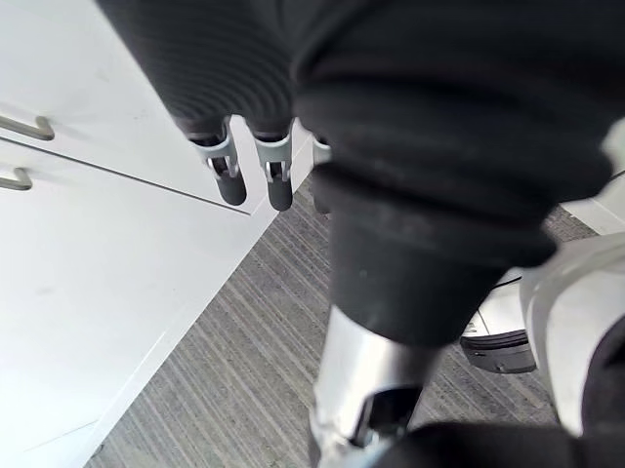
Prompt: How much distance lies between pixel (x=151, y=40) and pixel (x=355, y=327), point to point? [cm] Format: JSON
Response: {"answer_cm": 7.5}

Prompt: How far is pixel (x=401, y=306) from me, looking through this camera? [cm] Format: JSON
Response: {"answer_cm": 5.6}

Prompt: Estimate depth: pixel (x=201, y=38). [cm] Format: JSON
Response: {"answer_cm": 6.2}

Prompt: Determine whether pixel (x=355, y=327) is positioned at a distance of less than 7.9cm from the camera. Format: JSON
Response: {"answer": true}

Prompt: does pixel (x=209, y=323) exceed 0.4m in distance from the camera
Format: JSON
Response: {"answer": true}

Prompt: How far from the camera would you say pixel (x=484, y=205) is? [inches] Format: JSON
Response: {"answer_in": 2.0}

